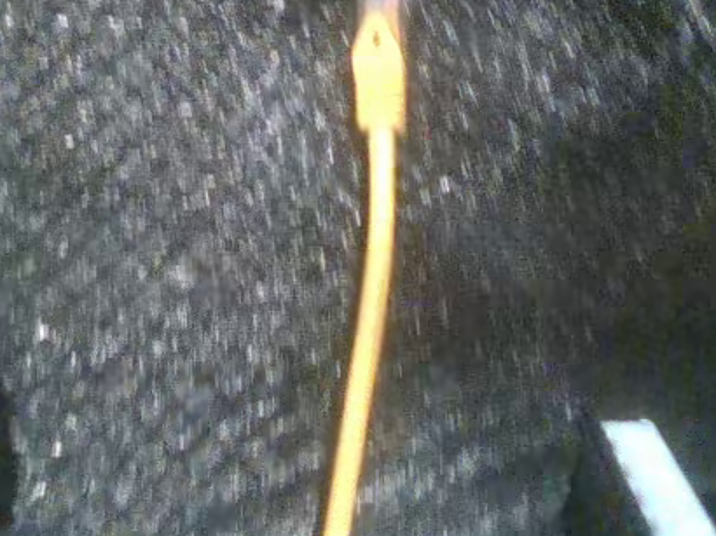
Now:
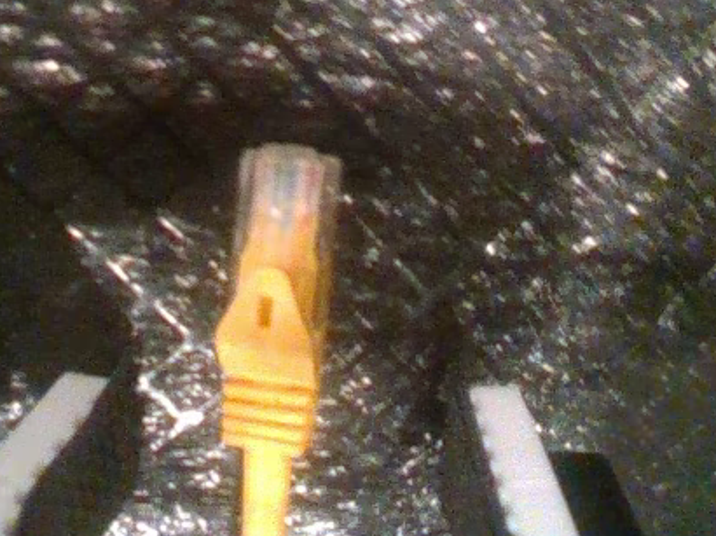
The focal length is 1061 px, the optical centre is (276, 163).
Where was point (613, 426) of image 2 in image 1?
[579, 149]
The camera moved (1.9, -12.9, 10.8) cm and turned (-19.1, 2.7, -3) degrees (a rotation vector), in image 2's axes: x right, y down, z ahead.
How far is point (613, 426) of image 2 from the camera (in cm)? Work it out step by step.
Match in image 1: (579, 149)
Lens distortion: small
Corrected for the turn = (579, 149) rotated by (19.1, -2.7, 3) degrees = (552, -202)
Shift in y = -202 - 426 = -628 px
Pixels from centre = -202 - 163 = -365 px
Depth = (focal length · move down - pixels from centre · move ahead) / shift = (1061 · (-12.9) - (-365) · 10.8) / (-628) = (-13686.9 - (-3942)) / (-628) = -9744.9 / (-628) = 15.5 cm
